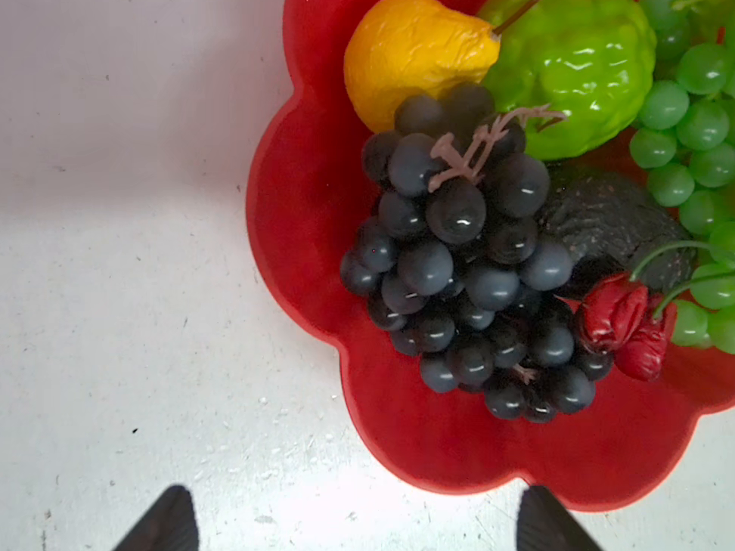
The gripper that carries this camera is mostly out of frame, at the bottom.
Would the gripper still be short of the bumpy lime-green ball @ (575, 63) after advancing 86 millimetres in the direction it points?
yes
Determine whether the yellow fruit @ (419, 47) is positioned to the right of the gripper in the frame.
yes
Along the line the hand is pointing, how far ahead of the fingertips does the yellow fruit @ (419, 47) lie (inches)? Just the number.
5.0
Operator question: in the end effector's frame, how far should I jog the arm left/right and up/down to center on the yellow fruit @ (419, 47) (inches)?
right by 1.0; up by 2.4
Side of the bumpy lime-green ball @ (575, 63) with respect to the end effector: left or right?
right
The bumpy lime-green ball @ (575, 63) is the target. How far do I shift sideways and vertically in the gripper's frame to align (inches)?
right by 3.3; up by 2.2
